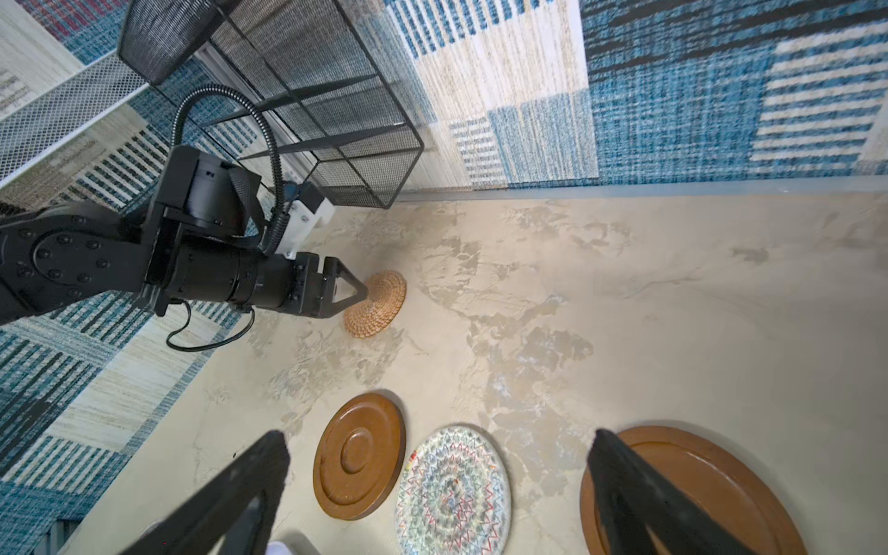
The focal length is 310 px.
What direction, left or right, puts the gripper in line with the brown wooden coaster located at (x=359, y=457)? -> Left, I think.
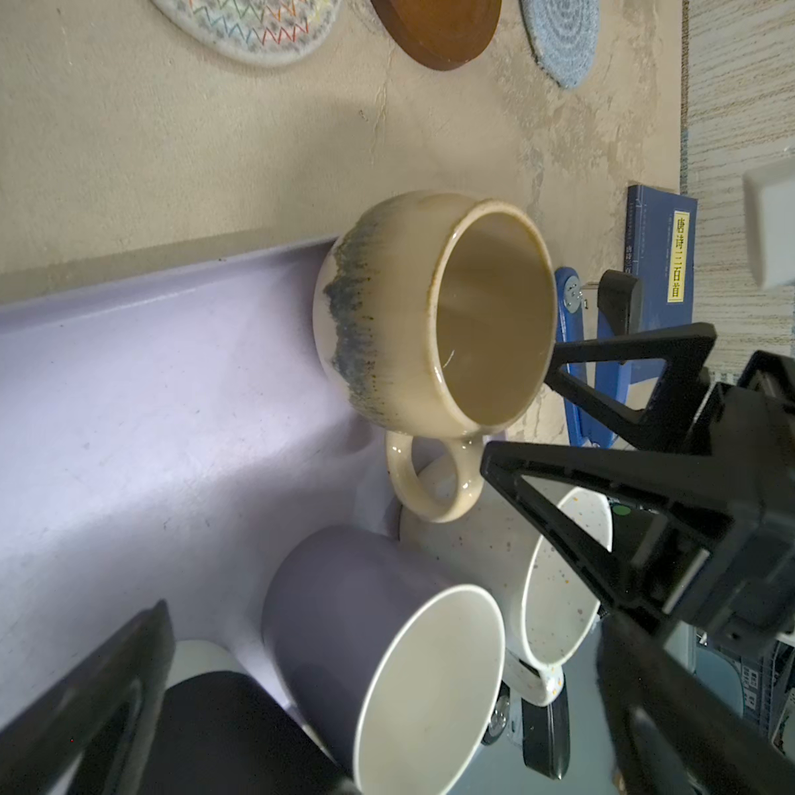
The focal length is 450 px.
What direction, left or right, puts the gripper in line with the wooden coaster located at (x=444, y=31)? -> Right, I think.
